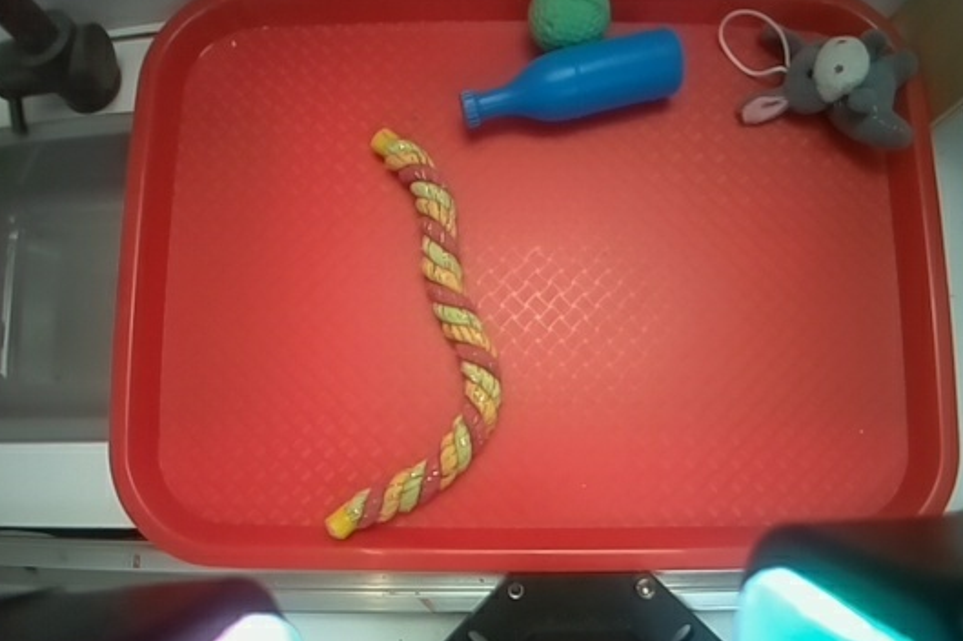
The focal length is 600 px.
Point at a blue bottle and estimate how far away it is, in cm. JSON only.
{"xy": [585, 75], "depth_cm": 28.2}
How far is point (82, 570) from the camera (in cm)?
28.7
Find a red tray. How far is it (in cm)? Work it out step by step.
Pixel: (155, 232)
Opposite edges: (121, 272), (943, 272)
Size in pixels = 943 − 121 = 822 px
Actual size ≈ 40.8 cm
Depth = focal length × actual size / size in pixels = 600 × 40.8 / 822 = 29.8 cm
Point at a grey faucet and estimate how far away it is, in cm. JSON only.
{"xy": [39, 50], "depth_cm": 26.7}
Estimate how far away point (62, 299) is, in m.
0.297
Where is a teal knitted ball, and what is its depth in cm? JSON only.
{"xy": [570, 4], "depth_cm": 27.9}
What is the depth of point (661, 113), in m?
0.308
